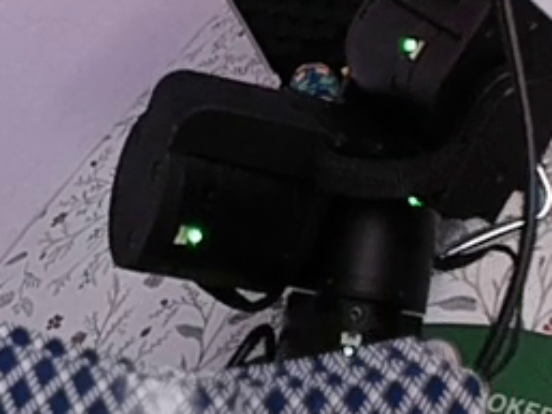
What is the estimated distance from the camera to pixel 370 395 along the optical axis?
7.0cm

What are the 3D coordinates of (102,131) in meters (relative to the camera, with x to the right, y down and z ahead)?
(-0.186, -0.083, 0.773)

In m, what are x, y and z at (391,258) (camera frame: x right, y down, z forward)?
(0.042, 0.018, 0.261)

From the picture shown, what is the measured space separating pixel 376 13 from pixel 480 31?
0.051 meters

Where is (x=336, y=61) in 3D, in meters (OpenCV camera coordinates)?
(0.053, -0.125, 0.621)

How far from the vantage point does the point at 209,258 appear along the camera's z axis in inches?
9.25

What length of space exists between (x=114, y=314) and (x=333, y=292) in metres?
0.327

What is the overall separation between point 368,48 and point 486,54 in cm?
5.0

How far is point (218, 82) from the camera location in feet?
0.790

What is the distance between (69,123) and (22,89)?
6.8cm

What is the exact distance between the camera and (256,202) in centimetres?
23.8

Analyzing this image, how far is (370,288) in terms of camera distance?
0.847 feet

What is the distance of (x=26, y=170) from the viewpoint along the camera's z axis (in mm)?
701

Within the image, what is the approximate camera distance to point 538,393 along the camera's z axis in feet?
1.175

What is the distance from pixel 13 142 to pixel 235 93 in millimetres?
513

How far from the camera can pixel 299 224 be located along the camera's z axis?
0.247 metres

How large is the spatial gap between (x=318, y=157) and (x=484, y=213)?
61 mm

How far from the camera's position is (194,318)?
1.672 feet
